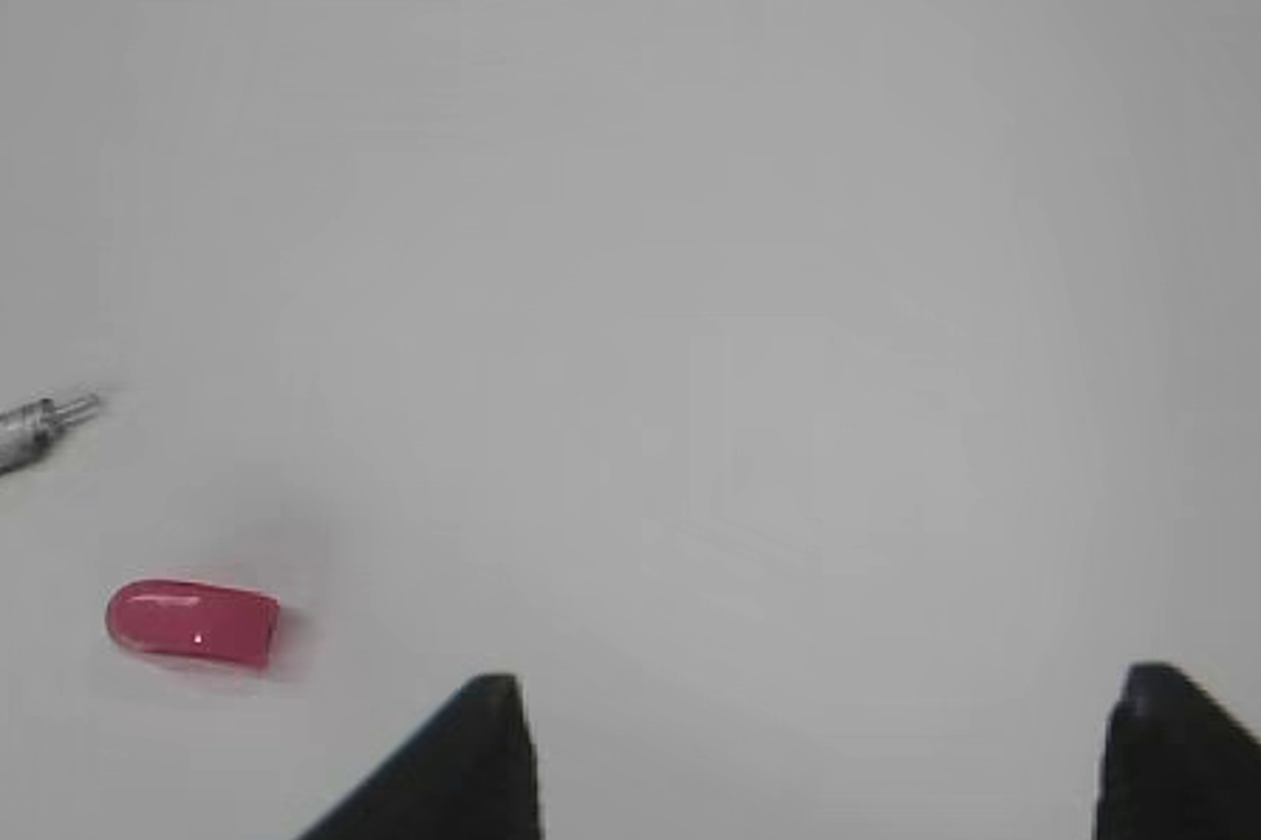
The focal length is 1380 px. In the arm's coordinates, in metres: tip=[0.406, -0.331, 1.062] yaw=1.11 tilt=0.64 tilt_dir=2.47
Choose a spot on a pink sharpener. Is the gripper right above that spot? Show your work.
Pink sharpener: pixel (193, 623)
Going straight down, the gripper lands at: (643, 699)
Error right in the picture ≈ -0.114 m
Error up in the picture ≈ 0.020 m
Picture right, in the arm's axes = (cos(yaw), sin(yaw)) = (cos(1.11), sin(1.11)) = (0.445, 0.896)
Picture up, in the arm's axes = (-sin(yaw), cos(yaw)) = (-0.896, 0.445)
Move = error right × picture right + error up × picture up = -0.114 × (0.445, 0.896) + 0.020 × (-0.896, 0.445) = (-0.069, -0.093) m
New position = tip + move = (0.406, -0.331) + (-0.069, -0.093) = (0.337, -0.424) m
Distance to move = √((-0.069)² + (-0.093)²) = 0.116 m
Lined up (within 0.02 m)? 0.116 ≥ 0.02, so no
